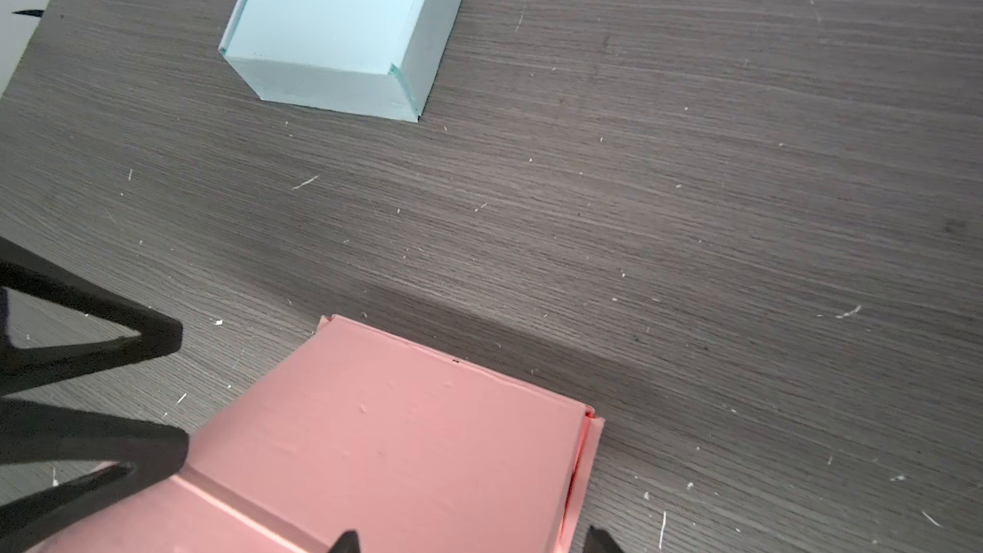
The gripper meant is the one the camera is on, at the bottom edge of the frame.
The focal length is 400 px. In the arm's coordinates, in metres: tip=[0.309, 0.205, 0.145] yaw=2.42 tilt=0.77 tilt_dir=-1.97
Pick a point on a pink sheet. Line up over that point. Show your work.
Pink sheet: at (384, 439)
Spot straight below the gripper: (509, 515)
Gap right in the picture: about -0.051 m
Gap up in the picture: about 0.023 m
Picture right, in the arm's axes = (cos(yaw), sin(yaw)) = (cos(2.42), sin(2.42)) = (-0.751, 0.661)
Picture up, in the arm's axes = (-sin(yaw), cos(yaw)) = (-0.661, -0.751)
Move = gap right * picture right + gap up * picture up = -0.051 * (-0.751, 0.661) + 0.023 * (-0.661, -0.751) = (0.023, -0.051) m
Target = tip + move = (0.309, 0.205) + (0.023, -0.051) = (0.332, 0.154) m
Length of the move = sqrt(0.023^2 + (-0.051)^2) = 0.056 m
Lined up before moving (within 0.02 m)? 0.056 >= 0.02, so no
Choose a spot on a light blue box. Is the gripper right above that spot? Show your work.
Light blue box: at (336, 33)
Spot straight below the gripper: (509, 515)
Gap right in the picture: about -0.114 m
Gap up in the picture: about 0.264 m
Picture right, in the arm's axes = (cos(yaw), sin(yaw)) = (cos(2.42), sin(2.42)) = (-0.751, 0.661)
Picture up, in the arm's axes = (-sin(yaw), cos(yaw)) = (-0.661, -0.751)
Move = gap right * picture right + gap up * picture up = -0.114 * (-0.751, 0.661) + 0.264 * (-0.661, -0.751) = (-0.089, -0.274) m
Target = tip + move = (0.309, 0.205) + (-0.089, -0.274) = (0.220, -0.069) m
Length of the move = sqrt((-0.089)^2 + (-0.274)^2) = 0.288 m
Lined up (within 0.02 m)? 0.288 >= 0.02, so no
